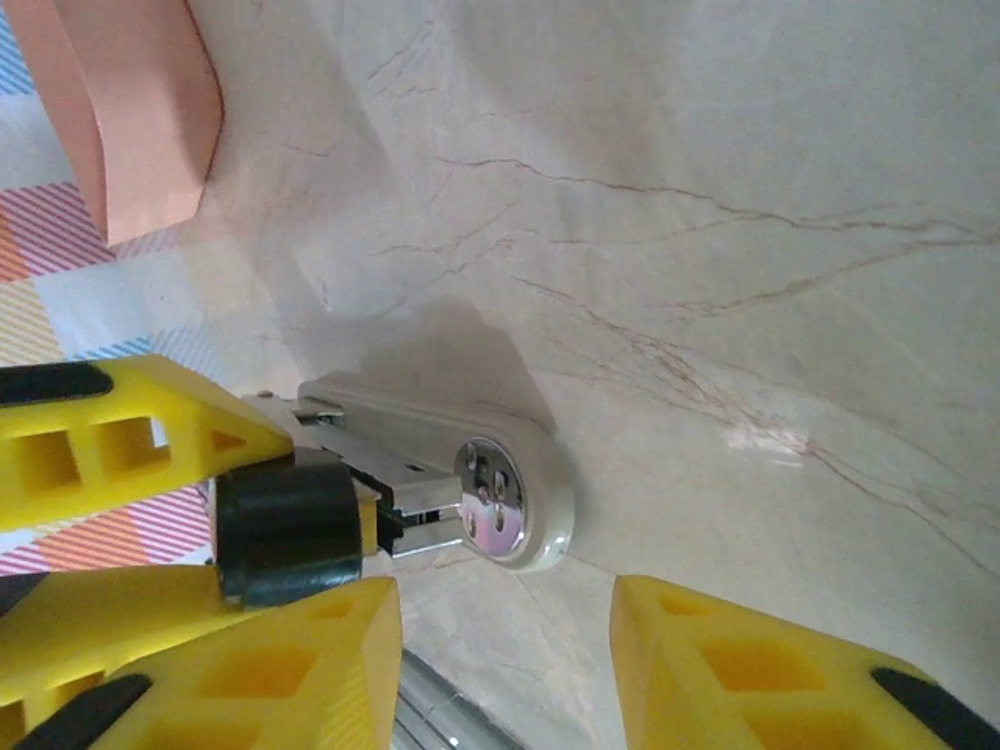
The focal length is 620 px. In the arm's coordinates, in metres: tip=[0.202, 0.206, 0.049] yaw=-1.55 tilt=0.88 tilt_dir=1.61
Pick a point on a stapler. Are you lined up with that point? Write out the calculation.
Stapler: pixel (497, 500)
Going straight down, the gripper lands at: (672, 496)
Gap right in the picture ~ -0.037 m
Gap up in the picture ~ -0.017 m
Picture right, in the arm's axes = (cos(yaw), sin(yaw)) = (cos(-1.55), sin(-1.55)) = (0.021, -1.000)
Picture up, in the arm's axes = (-sin(yaw), cos(yaw)) = (1.000, 0.021)
Move = gap right * picture right + gap up * picture up = -0.037 * (0.021, -1.000) + (-0.017) * (1.000, 0.021) = (-0.018, 0.037) m
New position = tip + move = (0.202, 0.206) + (-0.018, 0.037) = (0.184, 0.243) m
Length of the move = sqrt((-0.018)**2 + 0.037**2) = 0.041 m
Lined up (within 0.02 m)? 0.041 >= 0.02, so no
